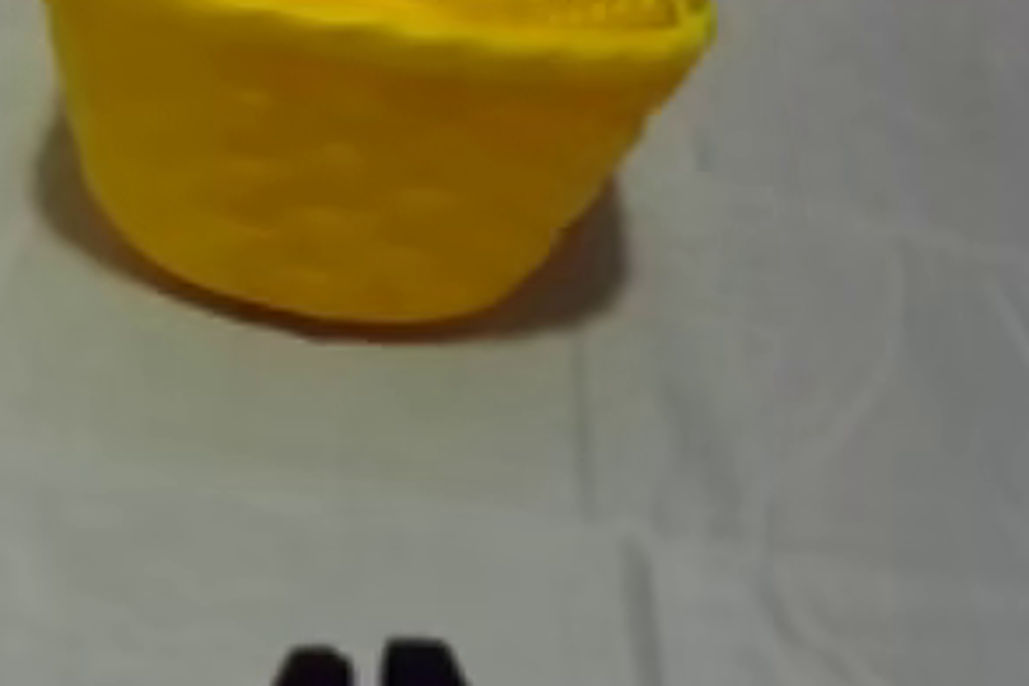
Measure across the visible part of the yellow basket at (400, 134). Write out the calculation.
Physical span ≈ 16.5 cm
Edge pixels: (57, 50), (701, 50)
Apparent span = 701 − 57 = 644 px
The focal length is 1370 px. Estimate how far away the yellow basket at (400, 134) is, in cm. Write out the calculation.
Distance from the camera = focal length × physical span ÷ apparent span = 1370 × 16.5 ÷ 644 = 35.1 cm
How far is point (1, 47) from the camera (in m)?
0.46
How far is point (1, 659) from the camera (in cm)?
29.6
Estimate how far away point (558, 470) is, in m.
0.37
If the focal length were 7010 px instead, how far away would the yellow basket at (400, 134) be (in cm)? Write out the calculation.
Distance from the camera = focal length × physical span ÷ apparent span = 7010 × 16.5 ÷ 644 = 179.6 cm
